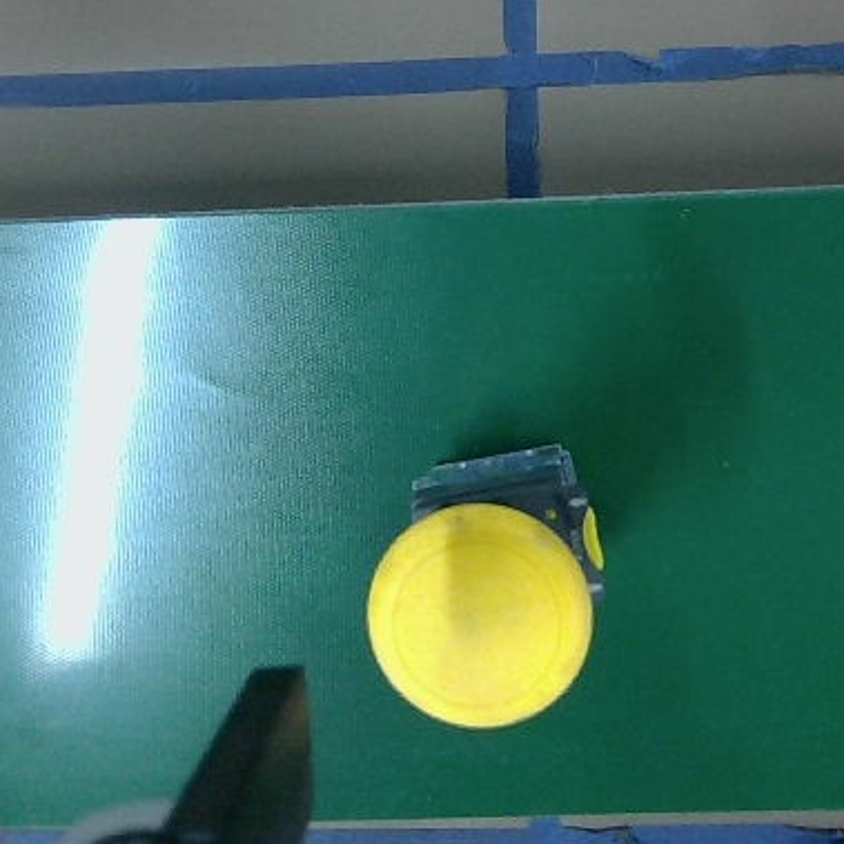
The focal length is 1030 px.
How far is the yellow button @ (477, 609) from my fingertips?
44 millimeters
